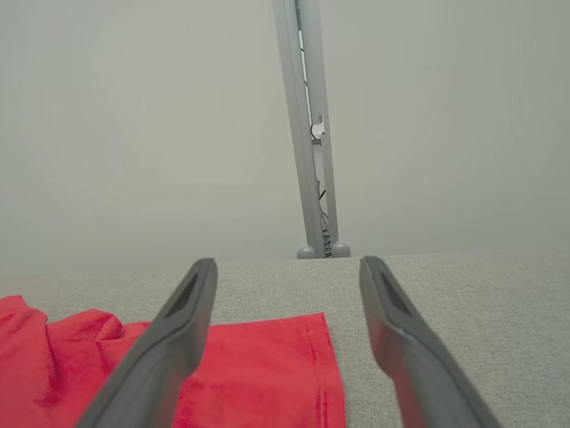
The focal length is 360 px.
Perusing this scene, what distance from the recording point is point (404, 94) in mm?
597

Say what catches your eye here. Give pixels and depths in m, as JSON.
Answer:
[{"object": "garment", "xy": [270, 381], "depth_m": 0.255}]

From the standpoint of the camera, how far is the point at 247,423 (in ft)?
0.716

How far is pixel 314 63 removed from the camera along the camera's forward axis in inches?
23.80

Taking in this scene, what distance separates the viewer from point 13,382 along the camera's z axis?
0.257 meters

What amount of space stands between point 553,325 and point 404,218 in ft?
1.349

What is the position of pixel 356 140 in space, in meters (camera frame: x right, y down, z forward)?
(0.132, -0.135, 0.647)

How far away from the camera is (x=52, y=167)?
753 millimetres

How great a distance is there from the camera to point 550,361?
10.09 inches

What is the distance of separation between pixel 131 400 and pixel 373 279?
62mm

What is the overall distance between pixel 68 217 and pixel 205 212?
331 mm

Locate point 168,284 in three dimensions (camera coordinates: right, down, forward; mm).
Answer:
(-143, 87, 438)

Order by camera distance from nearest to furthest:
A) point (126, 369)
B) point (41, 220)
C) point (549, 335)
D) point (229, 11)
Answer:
1. point (126, 369)
2. point (549, 335)
3. point (229, 11)
4. point (41, 220)

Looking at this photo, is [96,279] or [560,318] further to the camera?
[96,279]

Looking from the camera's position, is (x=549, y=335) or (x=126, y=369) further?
(x=549, y=335)

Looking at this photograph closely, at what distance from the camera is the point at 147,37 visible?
0.618 meters

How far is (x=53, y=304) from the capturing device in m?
0.427

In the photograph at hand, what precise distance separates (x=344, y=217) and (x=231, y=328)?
0.441m
